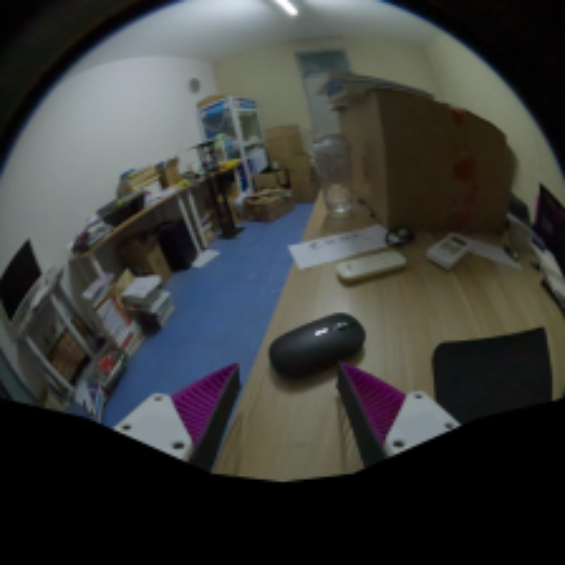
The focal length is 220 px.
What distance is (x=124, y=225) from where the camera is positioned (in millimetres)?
1330

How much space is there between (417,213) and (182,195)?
2185 millimetres

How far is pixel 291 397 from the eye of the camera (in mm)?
198

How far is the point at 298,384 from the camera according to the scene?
20.8cm

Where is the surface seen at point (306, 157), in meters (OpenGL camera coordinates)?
(0.317, 1.677, -2.636)

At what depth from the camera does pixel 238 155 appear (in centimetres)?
280.1

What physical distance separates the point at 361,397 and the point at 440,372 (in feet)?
0.434

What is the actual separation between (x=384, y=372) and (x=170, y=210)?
2.712 meters

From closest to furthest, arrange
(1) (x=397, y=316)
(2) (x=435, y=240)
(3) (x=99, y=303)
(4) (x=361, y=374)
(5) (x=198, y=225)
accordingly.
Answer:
(4) (x=361, y=374) < (1) (x=397, y=316) < (2) (x=435, y=240) < (3) (x=99, y=303) < (5) (x=198, y=225)

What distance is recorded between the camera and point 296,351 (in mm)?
210

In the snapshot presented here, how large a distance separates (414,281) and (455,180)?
269 millimetres

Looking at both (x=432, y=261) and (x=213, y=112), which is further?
(x=213, y=112)

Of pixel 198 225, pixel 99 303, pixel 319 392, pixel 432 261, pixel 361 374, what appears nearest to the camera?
pixel 361 374

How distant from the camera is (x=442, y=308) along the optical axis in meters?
0.241

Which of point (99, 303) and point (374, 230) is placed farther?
point (99, 303)

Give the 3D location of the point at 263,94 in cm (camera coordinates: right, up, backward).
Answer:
(-32.9, 318.5, -269.8)

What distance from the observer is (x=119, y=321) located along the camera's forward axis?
1177 millimetres

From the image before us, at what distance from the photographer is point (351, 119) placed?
0.458 m

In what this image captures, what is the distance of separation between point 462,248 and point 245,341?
1.124m

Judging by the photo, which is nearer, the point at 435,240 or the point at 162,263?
the point at 435,240

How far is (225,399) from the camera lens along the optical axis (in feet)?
0.389

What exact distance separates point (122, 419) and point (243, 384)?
81.9cm

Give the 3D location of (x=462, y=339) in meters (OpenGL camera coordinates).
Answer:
(0.221, -0.070, -0.194)
